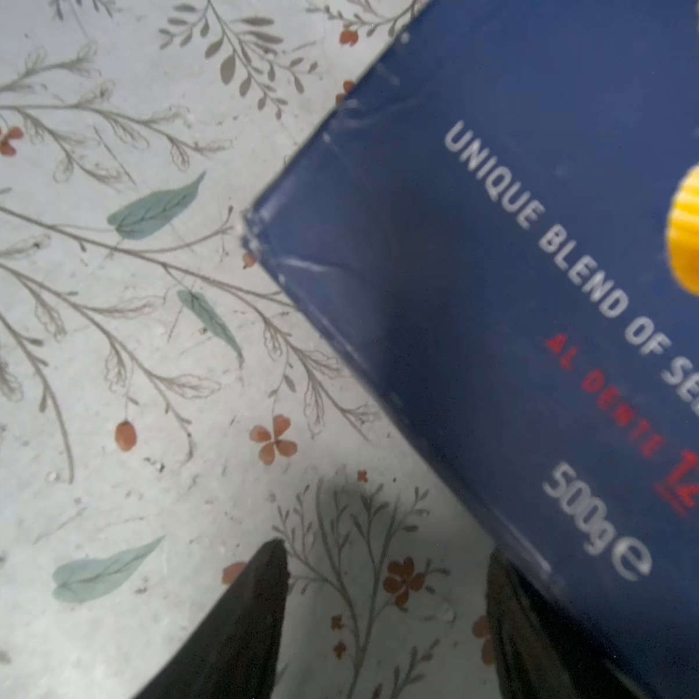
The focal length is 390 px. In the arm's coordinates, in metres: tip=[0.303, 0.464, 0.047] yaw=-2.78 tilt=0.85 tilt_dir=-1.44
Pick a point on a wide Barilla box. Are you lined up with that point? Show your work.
Wide Barilla box: at (613, 229)
Spot straight below the gripper: (372, 553)
Offset right in the image ≈ 0.026 m
Offset up in the image ≈ 0.058 m
Image right, in the arm's axes = (cos(yaw), sin(yaw)) = (cos(-2.78), sin(-2.78)) = (-0.935, -0.354)
Image up, in the arm's axes = (-sin(yaw), cos(yaw)) = (0.354, -0.935)
Move = offset right × image right + offset up × image up = 0.026 × (-0.935, -0.354) + 0.058 × (0.354, -0.935) = (-0.004, -0.063) m
Target = tip + move = (0.303, 0.464) + (-0.004, -0.063) = (0.299, 0.401) m
Length of the move = √((-0.004)² + (-0.063)²) = 0.063 m
Lined up (within 0.02 m)? 0.063 ≥ 0.02, so no
